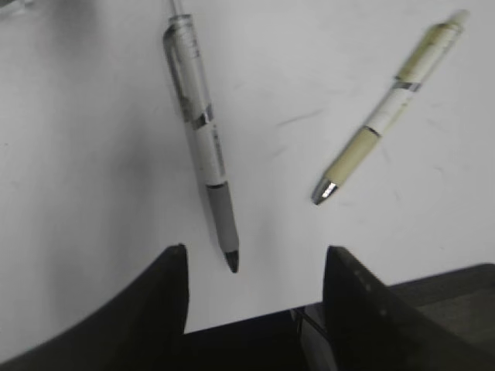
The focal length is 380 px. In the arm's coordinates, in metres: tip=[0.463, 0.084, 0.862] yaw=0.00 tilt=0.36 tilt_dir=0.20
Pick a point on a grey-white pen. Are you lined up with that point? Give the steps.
Grey-white pen: at (202, 139)
Where the gripper would land: (194, 187)
Gap right in the image: about 0.005 m
Gap up in the image: about 0.026 m
Image right, in the arm's axes = (cos(yaw), sin(yaw)) = (cos(0.00), sin(0.00)) = (1.000, 0.000)
Image up, in the arm's axes = (-sin(yaw), cos(yaw)) = (0.000, 1.000)
Move = gap right * image right + gap up * image up = 0.005 * (1.000, 0.000) + 0.026 * (0.000, 1.000) = (0.005, 0.026) m
New position = tip + move = (0.463, 0.084) + (0.005, 0.026) = (0.468, 0.110) m
Distance to move = sqrt(0.005^2 + 0.026^2) = 0.026 m
Lined up (within 0.02 m)? 0.026 >= 0.02, so no
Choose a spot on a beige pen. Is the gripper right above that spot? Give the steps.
Beige pen: at (383, 112)
Where the gripper would land: (194, 187)
Gap right in the image: about 0.119 m
Gap up in the image: about 0.035 m
Image right, in the arm's axes = (cos(yaw), sin(yaw)) = (cos(0.00), sin(0.00)) = (1.000, 0.000)
Image up, in the arm's axes = (-sin(yaw), cos(yaw)) = (0.000, 1.000)
Move = gap right * image right + gap up * image up = 0.119 * (1.000, 0.000) + 0.035 * (0.000, 1.000) = (0.119, 0.035) m
New position = tip + move = (0.463, 0.084) + (0.119, 0.035) = (0.582, 0.119) m
Distance to move = sqrt(0.119^2 + 0.035^2) = 0.124 m
Lined up (within 0.02 m)? 0.124 >= 0.02, so no
